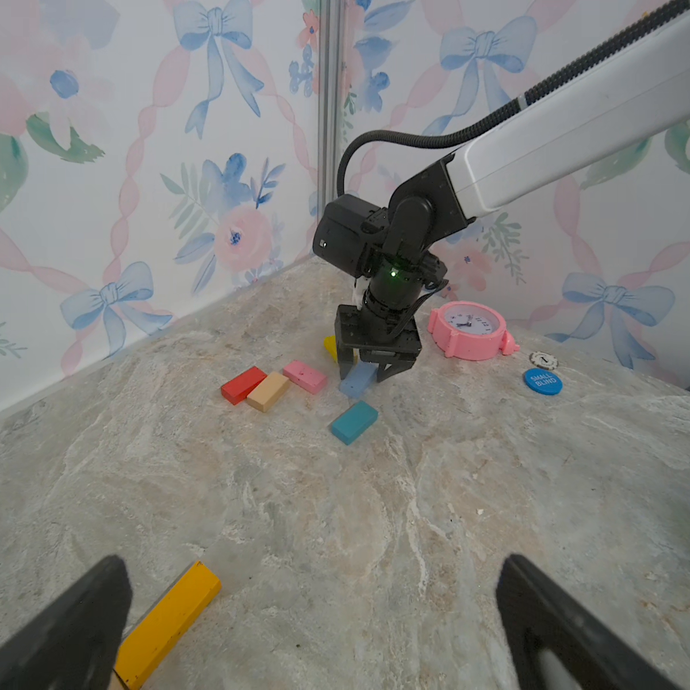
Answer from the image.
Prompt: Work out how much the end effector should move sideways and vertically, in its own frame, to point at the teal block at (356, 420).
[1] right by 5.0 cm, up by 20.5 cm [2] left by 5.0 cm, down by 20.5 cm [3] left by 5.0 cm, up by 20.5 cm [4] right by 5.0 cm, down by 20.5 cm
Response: 4

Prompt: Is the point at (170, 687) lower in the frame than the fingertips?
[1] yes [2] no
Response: 1

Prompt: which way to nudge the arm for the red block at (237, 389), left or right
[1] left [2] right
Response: 1

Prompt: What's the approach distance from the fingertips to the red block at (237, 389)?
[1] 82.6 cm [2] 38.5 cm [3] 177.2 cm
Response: 2

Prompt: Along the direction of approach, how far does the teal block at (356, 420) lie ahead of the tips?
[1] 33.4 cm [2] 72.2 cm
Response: 1

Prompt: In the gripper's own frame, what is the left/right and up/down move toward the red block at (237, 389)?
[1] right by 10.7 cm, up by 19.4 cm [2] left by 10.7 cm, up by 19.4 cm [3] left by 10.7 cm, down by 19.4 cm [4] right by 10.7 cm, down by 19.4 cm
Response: 3

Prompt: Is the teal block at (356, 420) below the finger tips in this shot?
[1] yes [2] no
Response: 2

